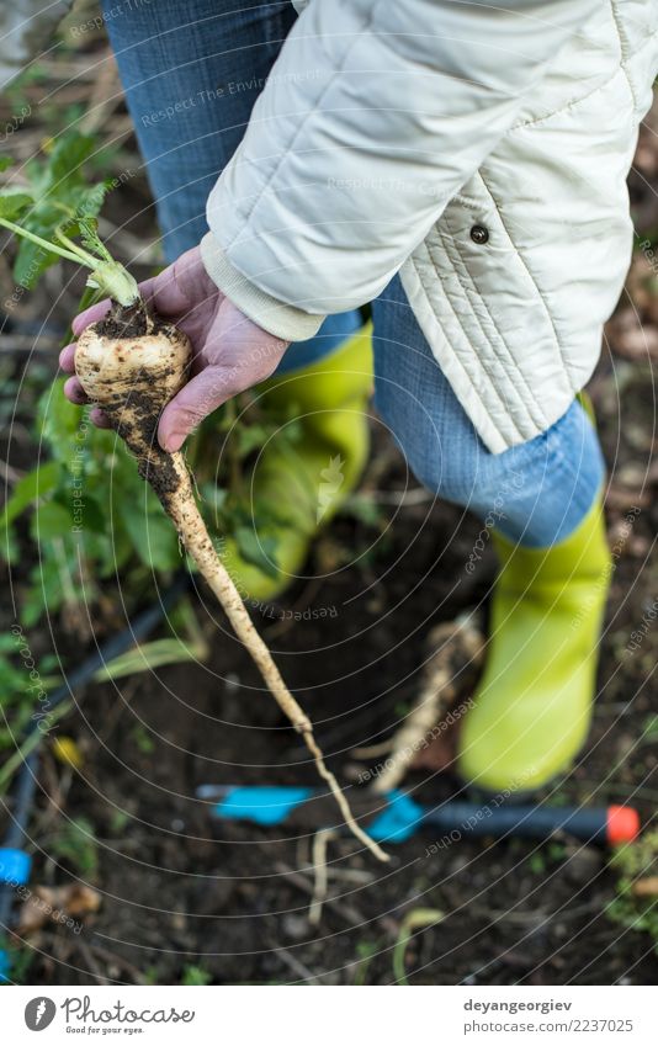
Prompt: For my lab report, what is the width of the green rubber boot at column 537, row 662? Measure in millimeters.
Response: Around 98 millimeters

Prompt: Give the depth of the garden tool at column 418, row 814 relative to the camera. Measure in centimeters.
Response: Around 129 centimeters

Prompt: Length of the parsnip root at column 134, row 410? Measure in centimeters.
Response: Around 40 centimeters

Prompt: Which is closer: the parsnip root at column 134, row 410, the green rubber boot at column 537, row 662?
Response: The parsnip root

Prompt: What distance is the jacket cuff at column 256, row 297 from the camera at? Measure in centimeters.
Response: Around 93 centimeters

